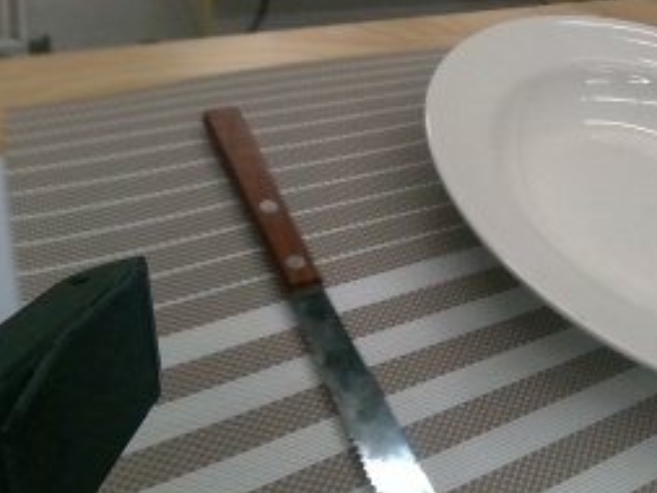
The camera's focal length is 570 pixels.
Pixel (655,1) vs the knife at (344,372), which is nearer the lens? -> the knife at (344,372)
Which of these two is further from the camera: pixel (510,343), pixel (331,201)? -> pixel (331,201)
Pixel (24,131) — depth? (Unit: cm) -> 24.7 cm
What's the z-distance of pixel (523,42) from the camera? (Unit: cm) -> 26.4 cm
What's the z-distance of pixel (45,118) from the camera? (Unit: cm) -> 25.7 cm
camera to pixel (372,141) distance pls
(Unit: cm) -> 25.9 cm
